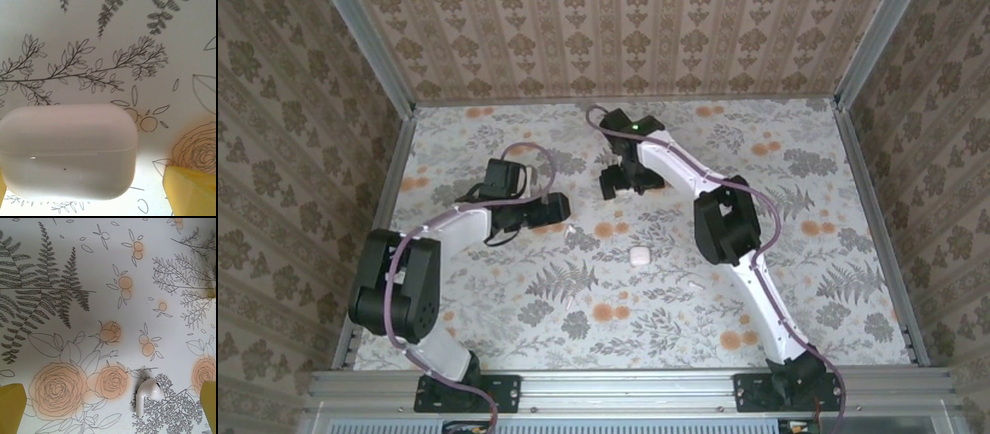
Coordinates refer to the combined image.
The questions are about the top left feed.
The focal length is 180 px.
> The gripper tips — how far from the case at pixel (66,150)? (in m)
~0.029 m
